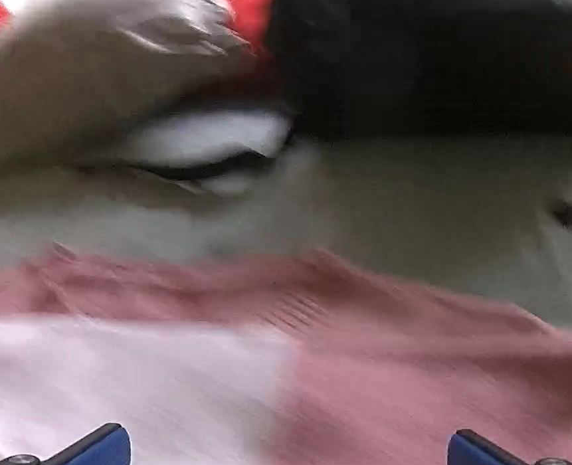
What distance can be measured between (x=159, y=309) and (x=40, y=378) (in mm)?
81

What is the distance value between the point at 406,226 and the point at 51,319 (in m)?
0.23

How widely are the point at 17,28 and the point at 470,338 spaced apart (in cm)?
64.5

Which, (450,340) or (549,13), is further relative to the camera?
(549,13)

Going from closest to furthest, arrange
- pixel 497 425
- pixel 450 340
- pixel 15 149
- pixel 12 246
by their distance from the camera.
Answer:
pixel 497 425 → pixel 450 340 → pixel 12 246 → pixel 15 149

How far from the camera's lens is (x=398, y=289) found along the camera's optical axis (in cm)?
25.1

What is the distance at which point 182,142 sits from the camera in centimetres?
47.4

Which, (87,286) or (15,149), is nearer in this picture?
(87,286)

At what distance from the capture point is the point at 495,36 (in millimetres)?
333

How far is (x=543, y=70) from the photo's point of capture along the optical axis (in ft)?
1.16

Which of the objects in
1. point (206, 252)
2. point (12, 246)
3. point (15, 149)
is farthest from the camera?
point (15, 149)

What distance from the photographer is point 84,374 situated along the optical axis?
21.5 centimetres

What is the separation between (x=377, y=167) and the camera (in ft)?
1.31

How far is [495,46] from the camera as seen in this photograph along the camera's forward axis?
33.9cm

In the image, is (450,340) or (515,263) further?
(515,263)

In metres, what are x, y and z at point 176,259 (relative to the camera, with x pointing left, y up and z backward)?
(0.072, -0.017, -0.319)

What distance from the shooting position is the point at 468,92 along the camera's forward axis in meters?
0.38

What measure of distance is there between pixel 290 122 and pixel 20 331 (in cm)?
31.5

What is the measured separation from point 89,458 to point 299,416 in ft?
0.33

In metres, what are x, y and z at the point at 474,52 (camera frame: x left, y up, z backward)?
(-0.143, 0.143, -0.345)

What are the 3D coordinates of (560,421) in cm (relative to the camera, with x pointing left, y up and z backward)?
(-11.6, -7.5, -17.2)

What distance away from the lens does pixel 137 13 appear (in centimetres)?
50.4

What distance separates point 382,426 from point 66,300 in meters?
0.20
